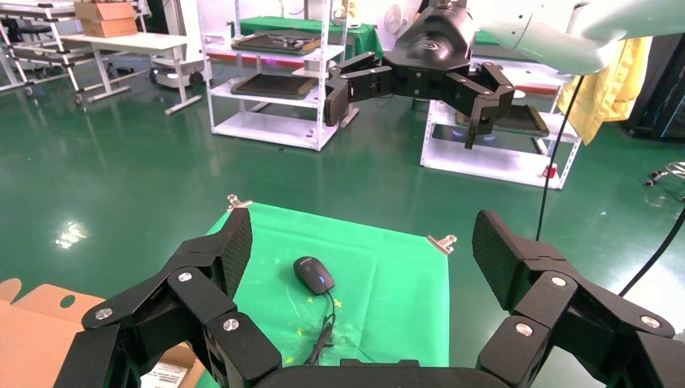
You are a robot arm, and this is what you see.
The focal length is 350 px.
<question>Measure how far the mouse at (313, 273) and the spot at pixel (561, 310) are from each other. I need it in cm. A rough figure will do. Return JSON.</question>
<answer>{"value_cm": 64}</answer>
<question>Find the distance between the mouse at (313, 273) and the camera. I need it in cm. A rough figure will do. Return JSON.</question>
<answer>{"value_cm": 71}</answer>
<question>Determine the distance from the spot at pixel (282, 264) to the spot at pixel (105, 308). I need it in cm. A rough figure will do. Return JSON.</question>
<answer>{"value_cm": 70}</answer>
